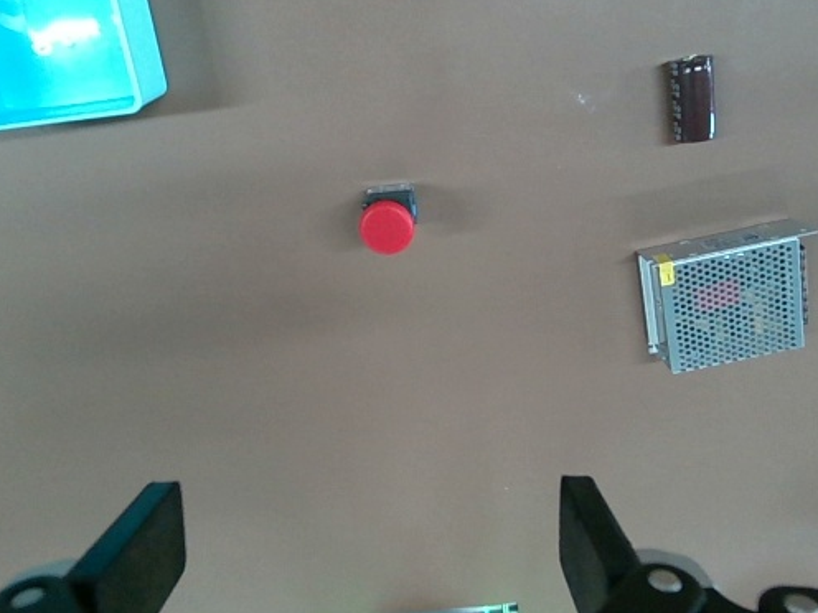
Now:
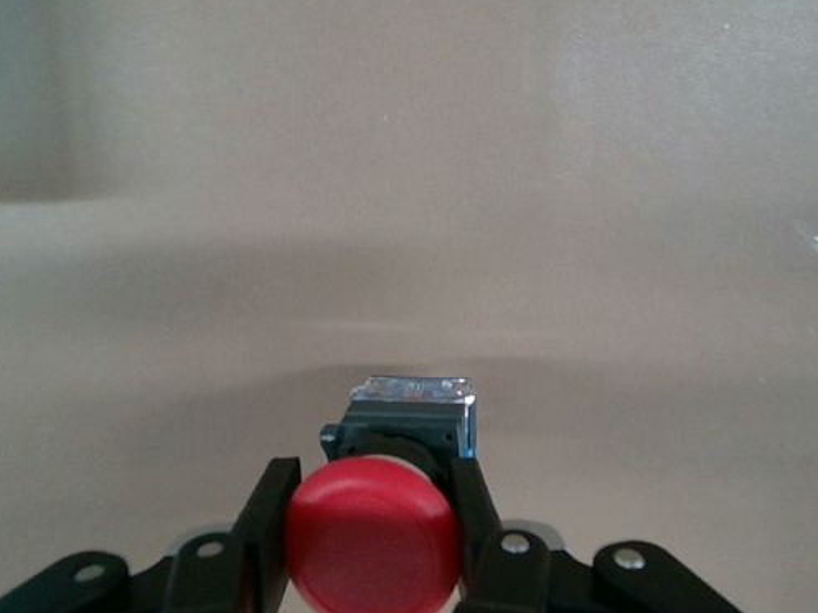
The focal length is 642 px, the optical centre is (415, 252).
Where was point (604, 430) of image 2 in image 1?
[486, 198]
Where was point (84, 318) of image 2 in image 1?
[232, 166]
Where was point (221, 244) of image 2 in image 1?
[294, 123]
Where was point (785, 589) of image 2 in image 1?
[580, 269]
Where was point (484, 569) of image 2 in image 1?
on the gripper
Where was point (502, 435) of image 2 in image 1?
[437, 205]
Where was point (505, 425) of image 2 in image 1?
[438, 200]
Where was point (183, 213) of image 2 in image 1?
[275, 110]
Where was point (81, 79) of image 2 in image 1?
[219, 49]
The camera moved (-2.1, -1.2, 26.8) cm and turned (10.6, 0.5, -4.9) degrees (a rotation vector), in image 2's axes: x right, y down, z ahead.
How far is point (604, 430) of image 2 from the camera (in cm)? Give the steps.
In image 1: (486, 198)
Lens distortion: small
Corrected for the turn = (486, 198) rotated by (-10.6, -0.5, 4.9) degrees = (480, 323)
Shift in x = 480 − 604 = -124 px
Pixels from centre = 480 − 415 = 65 px
Depth = (focal length × move right − pixels from centre × move ahead) / shift = (642 × (-2.1) − 65 × 26.8) / (-124) = (-1348.2 − 1742) / (-124) = -3090.2 / (-124) = 24.9 cm
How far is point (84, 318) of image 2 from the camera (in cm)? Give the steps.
In image 1: (232, 166)
Lens distortion: small
Corrected for the turn = (232, 166) rotated by (-10.6, -0.5, 4.9) degrees = (231, 270)
Shift in x = 231 − 84 = 147 px
Pixels from centre = 231 − 415 = -184 px
Depth = (focal length × move right − pixels from centre × move ahead) / shift = (642 × (-2.1) − (-184) × 26.8) / 147 = (-1348.2 − (-4931.2)) / 147 = 3583 / 147 = 24.4 cm
